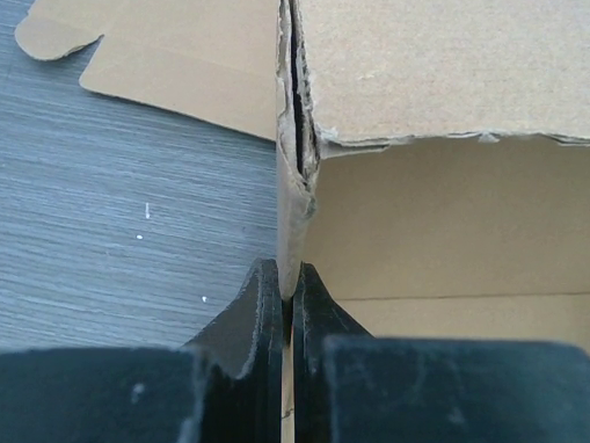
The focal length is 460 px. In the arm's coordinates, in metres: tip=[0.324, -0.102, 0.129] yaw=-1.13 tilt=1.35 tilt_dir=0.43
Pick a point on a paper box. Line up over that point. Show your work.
Paper box: pixel (472, 132)
Going straight down, the gripper lands at: (286, 275)
Offset right in the picture ≈ 0.034 m
Offset up in the picture ≈ 0.005 m
Picture right, in the arm's axes = (cos(yaw), sin(yaw)) = (cos(-1.13), sin(-1.13)) = (0.427, -0.904)
Picture up, in the arm's axes = (-sin(yaw), cos(yaw)) = (0.904, 0.427)
Move = offset right * picture right + offset up * picture up = 0.034 * (0.427, -0.904) + 0.005 * (0.904, 0.427) = (0.019, -0.029) m
Goal = tip + move = (0.324, -0.102) + (0.019, -0.029) = (0.343, -0.131) m
Length of the move = sqrt(0.019^2 + (-0.029)^2) = 0.035 m
Already lined up (within 0.02 m)? 0.035 >= 0.02, so no
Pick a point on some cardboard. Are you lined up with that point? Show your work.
Cardboard: pixel (181, 8)
Going straight down, the gripper lands at: (286, 275)
Offset right in the picture ≈ -0.076 m
Offset up in the picture ≈ 0.251 m
Picture right, in the arm's axes = (cos(yaw), sin(yaw)) = (cos(-1.13), sin(-1.13)) = (0.427, -0.904)
Picture up, in the arm's axes = (-sin(yaw), cos(yaw)) = (0.904, 0.427)
Move = offset right * picture right + offset up * picture up = -0.076 * (0.427, -0.904) + 0.251 * (0.904, 0.427) = (0.194, 0.176) m
Goal = tip + move = (0.324, -0.102) + (0.194, 0.176) = (0.518, 0.074) m
Length of the move = sqrt(0.194^2 + 0.176^2) = 0.262 m
Lined up (within 0.02 m)? 0.262 >= 0.02, so no
